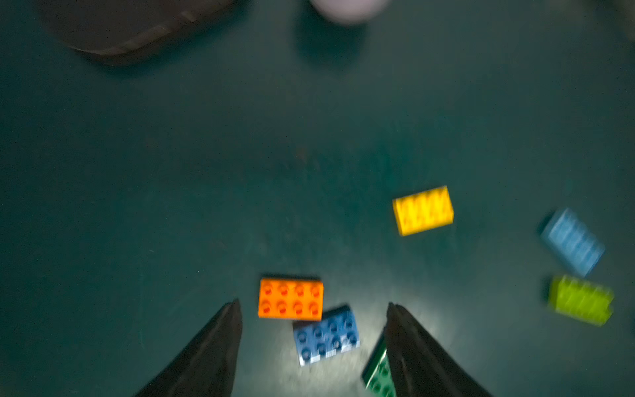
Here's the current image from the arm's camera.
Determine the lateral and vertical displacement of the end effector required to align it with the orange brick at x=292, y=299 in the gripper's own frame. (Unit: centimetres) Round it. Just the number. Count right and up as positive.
[-2, -11]
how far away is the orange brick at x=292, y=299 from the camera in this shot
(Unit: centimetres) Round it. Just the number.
23
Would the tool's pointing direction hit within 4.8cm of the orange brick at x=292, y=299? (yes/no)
no
